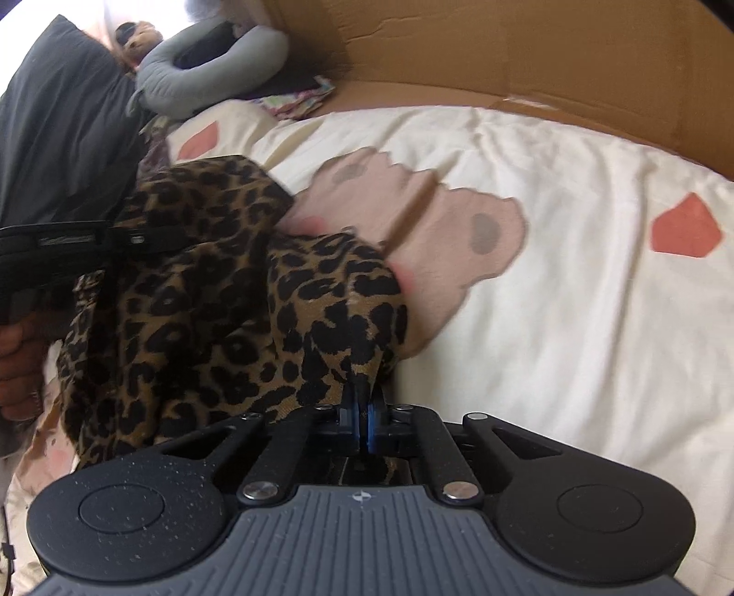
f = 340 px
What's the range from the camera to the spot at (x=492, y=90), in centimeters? 33.3 cm.
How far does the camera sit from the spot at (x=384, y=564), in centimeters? 4.1 cm.
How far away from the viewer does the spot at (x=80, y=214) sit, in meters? 0.338 m.
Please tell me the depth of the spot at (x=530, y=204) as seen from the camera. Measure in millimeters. 206 mm.
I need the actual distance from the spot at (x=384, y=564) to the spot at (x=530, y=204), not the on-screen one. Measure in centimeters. 22.8 cm.
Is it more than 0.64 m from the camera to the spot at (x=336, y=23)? No.
